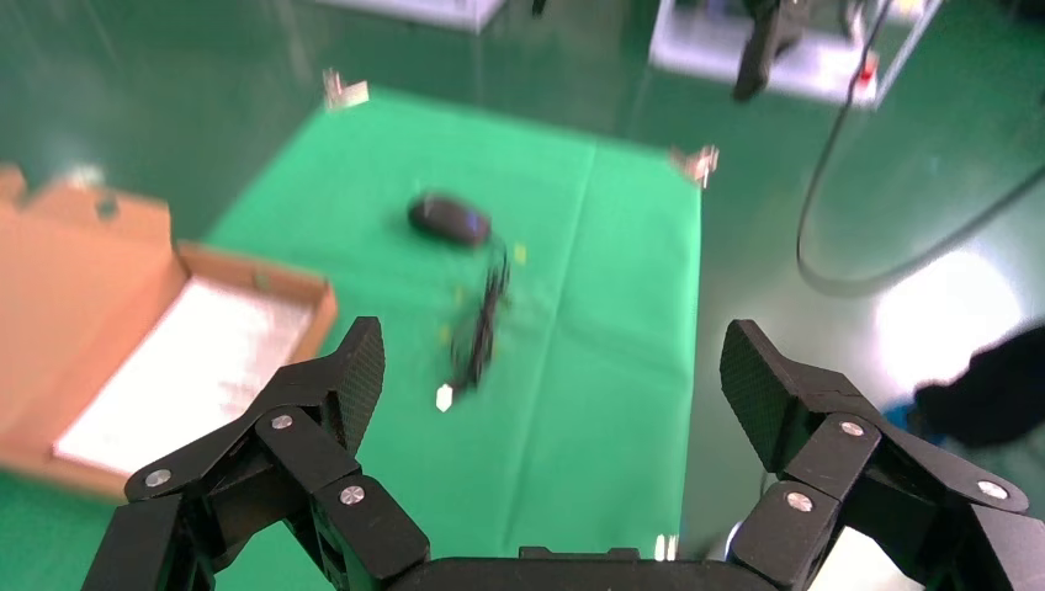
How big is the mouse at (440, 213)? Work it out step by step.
Real size ≈ 9.6 cm
Opposite edges: (411, 204), (490, 230)
Apparent size = √((490 - 411)² + (230 - 204)²) = 83 px
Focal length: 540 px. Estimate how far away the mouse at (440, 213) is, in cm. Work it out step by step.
Distance = focal length · real size / apparent size = 540 · 9.6 / 83 = 62.5 cm
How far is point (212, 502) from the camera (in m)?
0.095
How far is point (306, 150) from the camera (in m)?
0.705
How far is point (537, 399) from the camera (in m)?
0.519
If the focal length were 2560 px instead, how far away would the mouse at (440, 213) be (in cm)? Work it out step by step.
Distance = focal length · real size / apparent size = 2560 · 9.6 / 83 = 296.1 cm
